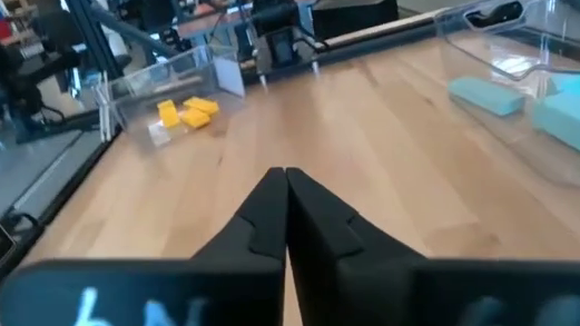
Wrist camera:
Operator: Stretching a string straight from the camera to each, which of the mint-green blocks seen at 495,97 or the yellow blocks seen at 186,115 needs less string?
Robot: the mint-green blocks
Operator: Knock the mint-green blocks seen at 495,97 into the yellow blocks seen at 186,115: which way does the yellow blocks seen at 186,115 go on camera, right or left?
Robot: left
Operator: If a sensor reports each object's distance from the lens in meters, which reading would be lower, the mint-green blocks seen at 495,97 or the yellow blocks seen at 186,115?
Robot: the mint-green blocks
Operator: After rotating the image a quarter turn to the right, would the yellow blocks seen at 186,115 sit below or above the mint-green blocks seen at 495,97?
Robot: above
